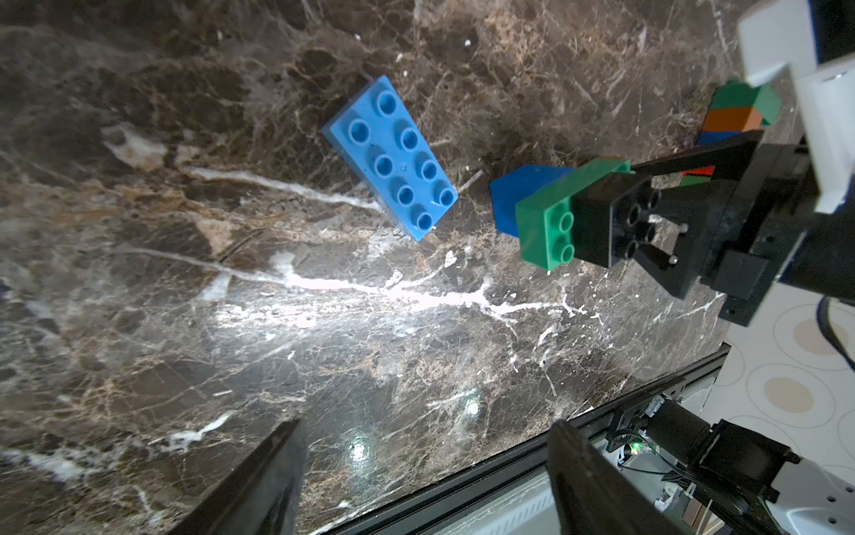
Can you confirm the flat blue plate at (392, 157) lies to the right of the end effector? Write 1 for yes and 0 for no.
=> 0
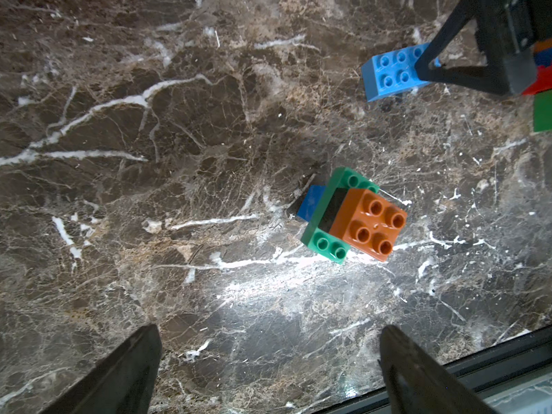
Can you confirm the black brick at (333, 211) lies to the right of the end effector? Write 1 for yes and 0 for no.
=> 1
